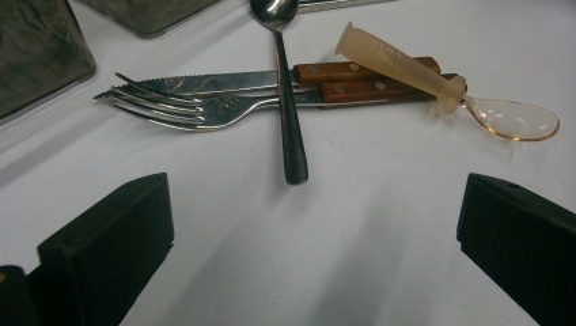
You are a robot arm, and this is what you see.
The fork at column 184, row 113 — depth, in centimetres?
15.2 centimetres

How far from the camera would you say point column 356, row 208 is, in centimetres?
13.8 centimetres

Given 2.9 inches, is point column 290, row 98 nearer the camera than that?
no

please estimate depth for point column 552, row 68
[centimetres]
22.7 centimetres

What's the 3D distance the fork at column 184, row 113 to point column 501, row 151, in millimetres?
180 millimetres

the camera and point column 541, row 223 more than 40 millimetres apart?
yes

